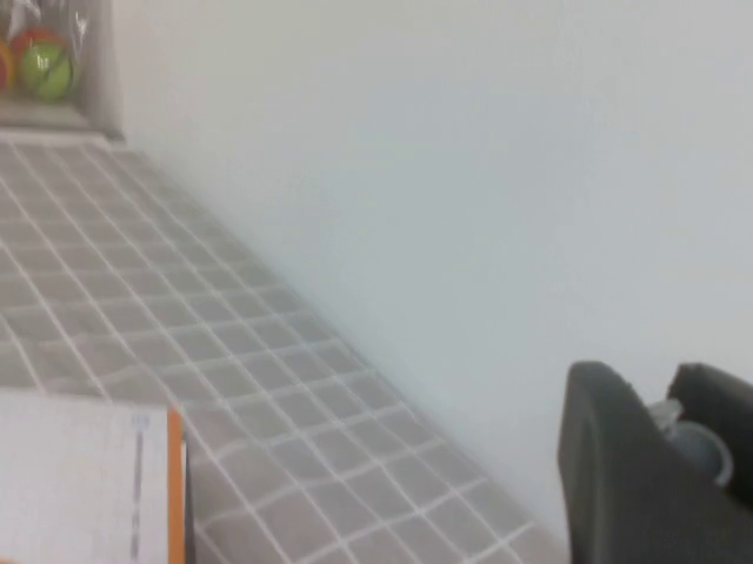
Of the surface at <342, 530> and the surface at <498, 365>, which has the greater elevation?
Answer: surface at <498, 365>
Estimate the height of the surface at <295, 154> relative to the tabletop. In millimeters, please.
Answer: 129
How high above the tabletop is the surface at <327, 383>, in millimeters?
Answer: 0
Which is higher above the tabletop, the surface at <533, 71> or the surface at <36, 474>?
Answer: surface at <533, 71>
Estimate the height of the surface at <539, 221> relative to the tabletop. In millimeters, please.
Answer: 200
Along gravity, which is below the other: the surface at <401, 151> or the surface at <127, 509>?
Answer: surface at <127, 509>
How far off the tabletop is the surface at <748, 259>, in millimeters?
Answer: 245
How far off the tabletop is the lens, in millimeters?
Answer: 323
